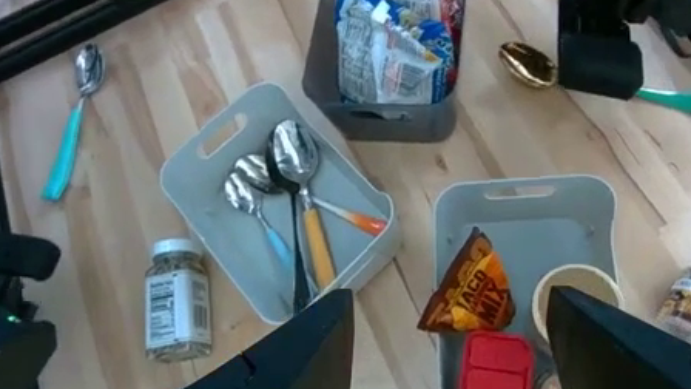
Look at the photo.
Prompt: Which half of a non-mirrored copy of this photo contains the red lidded tub at pixel (492,383), left or right?
Response: Right.

Prompt: After mirroring the image left-to-right, is the crinkly orange snack packet at pixel (466,289) on the right or left side?
Response: Left.

Prompt: Assuming grippers parked at each side edge of the image and the closer one picks things up, will the right gripper pick up the crinkly orange snack packet at pixel (466,289)?
Response: Yes.

